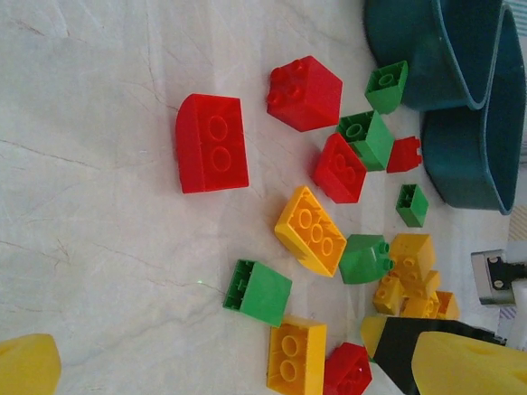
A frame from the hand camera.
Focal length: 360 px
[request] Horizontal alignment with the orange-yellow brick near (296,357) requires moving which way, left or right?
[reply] From the hand's current position, the orange-yellow brick near (296,357) is to the right.
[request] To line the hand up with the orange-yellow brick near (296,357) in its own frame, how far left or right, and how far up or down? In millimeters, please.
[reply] To center the orange-yellow brick near (296,357) on the tool axis, the gripper moves 40 mm right and 106 mm down.
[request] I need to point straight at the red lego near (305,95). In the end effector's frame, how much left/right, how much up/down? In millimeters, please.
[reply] To line the gripper up with the red lego near (305,95) in its own frame, it should move 44 mm right and 45 mm up.
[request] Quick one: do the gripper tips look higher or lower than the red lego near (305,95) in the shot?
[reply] The gripper tips are lower in the shot.
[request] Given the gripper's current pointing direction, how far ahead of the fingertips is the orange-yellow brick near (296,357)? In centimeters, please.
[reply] Measured along the approach axis, the fingertips are short of the orange-yellow brick near (296,357) by 10 cm.
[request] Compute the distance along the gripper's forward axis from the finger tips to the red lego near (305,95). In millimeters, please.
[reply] The gripper's remaining advance to be level with the red lego near (305,95) is 159 mm.
